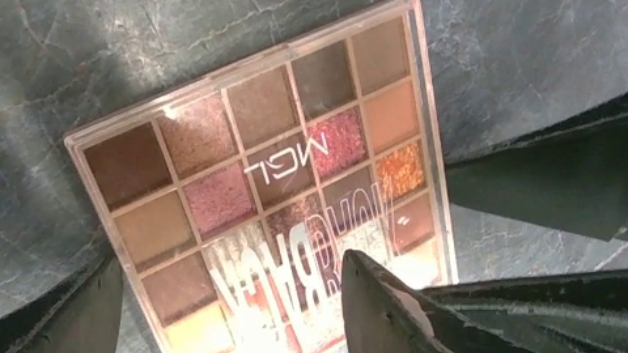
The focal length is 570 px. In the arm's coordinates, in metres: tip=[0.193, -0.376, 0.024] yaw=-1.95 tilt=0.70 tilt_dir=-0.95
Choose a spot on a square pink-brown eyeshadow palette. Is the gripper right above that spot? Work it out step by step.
Square pink-brown eyeshadow palette: at (267, 170)
Where the gripper would land: (211, 248)
Gap right in the picture ≈ 0.016 m
Gap up in the picture ≈ 0.022 m
Picture right, in the arm's axes = (cos(yaw), sin(yaw)) = (cos(-1.95), sin(-1.95)) = (-0.370, -0.929)
Picture up, in the arm's axes = (-sin(yaw), cos(yaw)) = (0.929, -0.370)
Move = gap right * picture right + gap up * picture up = 0.016 * (-0.370, -0.929) + 0.022 * (0.929, -0.370) = (0.015, -0.023) m
New position = tip + move = (0.193, -0.376) + (0.015, -0.023) = (0.208, -0.399) m
Length of the move = sqrt(0.015^2 + (-0.023)^2) = 0.027 m
Lined up (within 0.02 m)? 0.027 >= 0.02, so no
